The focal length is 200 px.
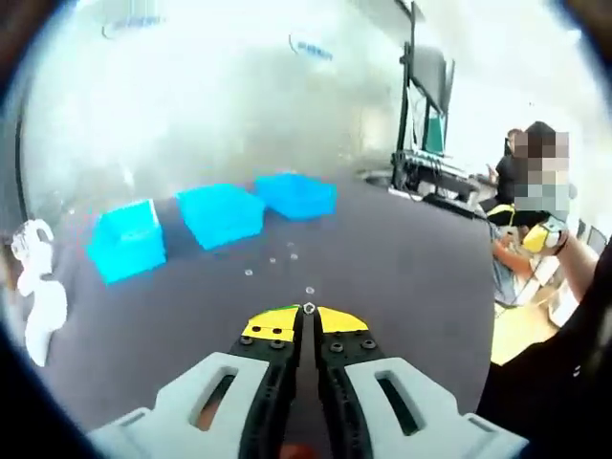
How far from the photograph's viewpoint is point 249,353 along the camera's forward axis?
6.2 centimetres

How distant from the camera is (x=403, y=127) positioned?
2.603ft

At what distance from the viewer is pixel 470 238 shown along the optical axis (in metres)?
0.37

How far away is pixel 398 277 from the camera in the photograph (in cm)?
24.8

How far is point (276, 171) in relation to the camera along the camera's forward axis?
2.336 feet

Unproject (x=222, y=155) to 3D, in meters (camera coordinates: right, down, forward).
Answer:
(-0.268, -0.202, 0.547)

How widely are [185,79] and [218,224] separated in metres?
0.45

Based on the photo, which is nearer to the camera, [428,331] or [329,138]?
[428,331]

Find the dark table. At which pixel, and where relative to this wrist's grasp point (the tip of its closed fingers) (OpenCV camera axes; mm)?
(402, 258), offset (143, 5, 165)

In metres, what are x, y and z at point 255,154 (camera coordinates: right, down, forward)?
(-0.184, -0.224, 0.628)

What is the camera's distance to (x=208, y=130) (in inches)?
19.14

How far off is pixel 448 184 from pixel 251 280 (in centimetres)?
172.4

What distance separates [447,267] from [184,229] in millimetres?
457

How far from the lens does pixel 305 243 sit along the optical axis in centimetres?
31.6

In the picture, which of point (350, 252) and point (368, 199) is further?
point (368, 199)

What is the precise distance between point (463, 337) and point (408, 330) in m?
0.07

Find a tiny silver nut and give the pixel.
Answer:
[309, 307]

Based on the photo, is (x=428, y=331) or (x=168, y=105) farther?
(x=168, y=105)

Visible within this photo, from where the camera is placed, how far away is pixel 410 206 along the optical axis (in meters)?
0.53
